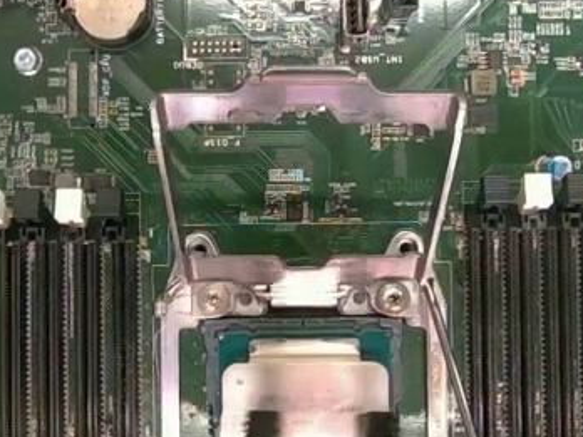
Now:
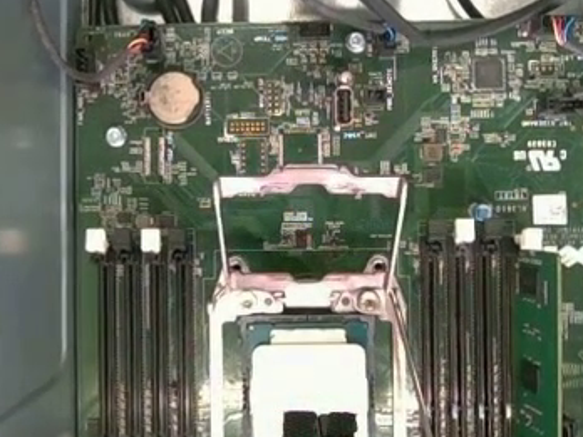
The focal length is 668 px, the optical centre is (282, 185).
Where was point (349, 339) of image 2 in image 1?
[364, 353]
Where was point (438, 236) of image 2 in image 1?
[497, 200]
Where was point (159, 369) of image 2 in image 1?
[88, 397]
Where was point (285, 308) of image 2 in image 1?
[271, 309]
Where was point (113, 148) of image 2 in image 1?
[24, 78]
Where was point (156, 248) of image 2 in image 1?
[79, 218]
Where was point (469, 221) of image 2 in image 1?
[544, 178]
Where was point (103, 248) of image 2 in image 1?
out of view
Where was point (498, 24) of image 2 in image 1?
out of view
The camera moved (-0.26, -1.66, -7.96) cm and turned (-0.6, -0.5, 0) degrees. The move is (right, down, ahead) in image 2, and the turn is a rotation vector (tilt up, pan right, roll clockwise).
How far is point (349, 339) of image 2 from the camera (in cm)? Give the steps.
Match in image 1: (364, 353)
Lens distortion: small
Without the rotation = (364, 353) rotated by (0.6, 0.5, 0) degrees = (370, 346)
Disparity in x = 370 - 349 = 21 px
Pixels from centre = 370 - 282 = 88 px
Depth = (focal length · move right - pixels from centre · move ahead) / disparity = (668 · (-0.26) - 88 · (-7.96)) / 21 = (-173.68 - (-700.48)) / 21 = 526.8 / 21 = 25.1 cm
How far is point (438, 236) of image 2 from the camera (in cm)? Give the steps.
Match in image 1: (497, 200)
Lens distortion: small
Without the rotation = (497, 200) rotated by (0.6, 0.5, 0) degrees = (503, 193)
Disparity in x = 503 - 438 = 65 px
Pixels from centre = 503 - 282 = 221 px
Depth = (focal length · move right - pixels from centre · move ahead) / disparity = (668 · (-0.26) - 221 · (-7.96)) / 65 = (-173.68 - (-1759.16)) / 65 = 1585.48 / 65 = 24.4 cm
